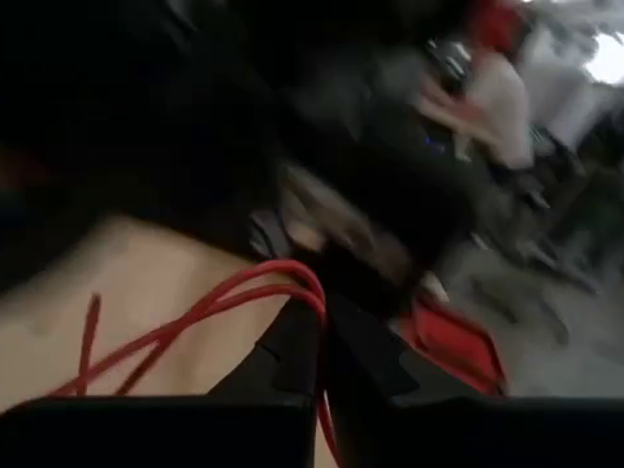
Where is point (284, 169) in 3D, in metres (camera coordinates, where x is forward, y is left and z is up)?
(0.129, 0.009, 0.020)

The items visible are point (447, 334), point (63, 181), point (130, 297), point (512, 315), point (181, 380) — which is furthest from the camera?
point (512, 315)

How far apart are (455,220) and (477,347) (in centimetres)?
50.1

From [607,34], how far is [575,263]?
2.657m

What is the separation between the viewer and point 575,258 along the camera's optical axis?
2.700 m

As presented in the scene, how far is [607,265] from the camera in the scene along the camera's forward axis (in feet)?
8.732

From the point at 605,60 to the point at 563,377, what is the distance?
10.422ft

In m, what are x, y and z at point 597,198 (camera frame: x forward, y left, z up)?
(2.695, -1.733, 0.218)

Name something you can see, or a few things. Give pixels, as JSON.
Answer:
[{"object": "red wire", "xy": [247, 293]}]

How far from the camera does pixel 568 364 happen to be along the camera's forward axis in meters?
2.606

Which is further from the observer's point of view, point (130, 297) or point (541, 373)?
point (541, 373)

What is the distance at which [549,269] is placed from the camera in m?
2.769

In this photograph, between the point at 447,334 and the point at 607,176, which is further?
the point at 607,176

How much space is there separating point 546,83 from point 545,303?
7.089 feet

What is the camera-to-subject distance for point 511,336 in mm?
2624

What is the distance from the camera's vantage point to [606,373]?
2.710 m

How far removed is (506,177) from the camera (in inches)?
101.16

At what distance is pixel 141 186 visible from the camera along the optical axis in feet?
0.380
